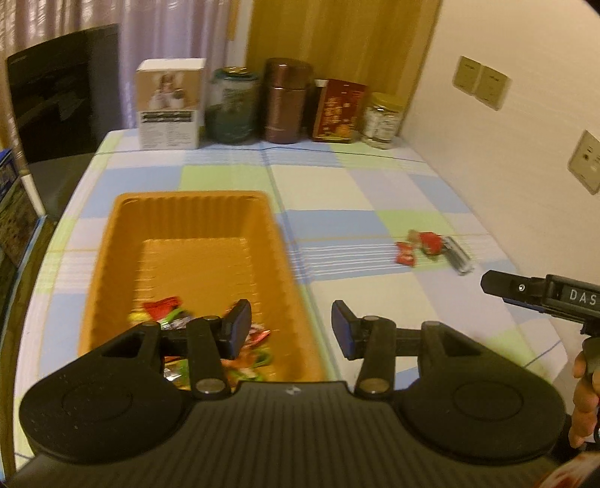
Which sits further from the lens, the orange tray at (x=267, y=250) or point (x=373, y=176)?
point (x=373, y=176)
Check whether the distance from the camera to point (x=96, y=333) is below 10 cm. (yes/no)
No
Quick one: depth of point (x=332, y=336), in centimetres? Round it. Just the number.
31
